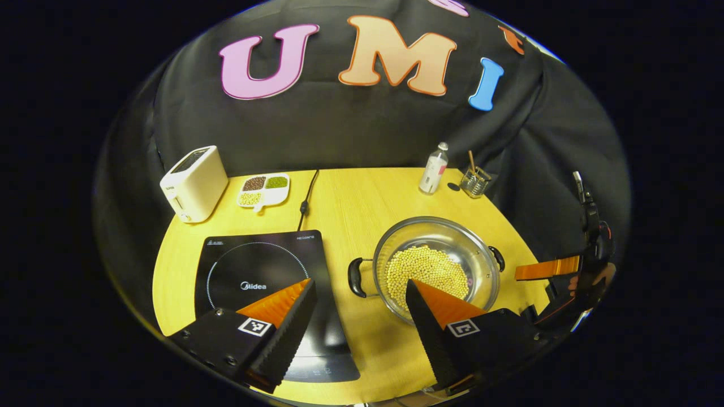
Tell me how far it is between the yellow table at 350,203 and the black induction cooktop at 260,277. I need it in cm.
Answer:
Straight line: 31.2 centimetres.
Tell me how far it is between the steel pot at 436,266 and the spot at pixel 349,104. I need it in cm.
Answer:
Straight line: 51.8 centimetres.
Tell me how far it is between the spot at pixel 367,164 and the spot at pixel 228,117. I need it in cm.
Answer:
Straight line: 50.9 centimetres.
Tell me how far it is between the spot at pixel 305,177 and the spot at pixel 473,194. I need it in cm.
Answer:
Straight line: 59.4 centimetres.
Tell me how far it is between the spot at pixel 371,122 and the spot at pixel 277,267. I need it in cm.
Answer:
Straight line: 49.7 centimetres.
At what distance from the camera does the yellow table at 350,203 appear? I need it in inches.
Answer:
19.0 inches from the camera.
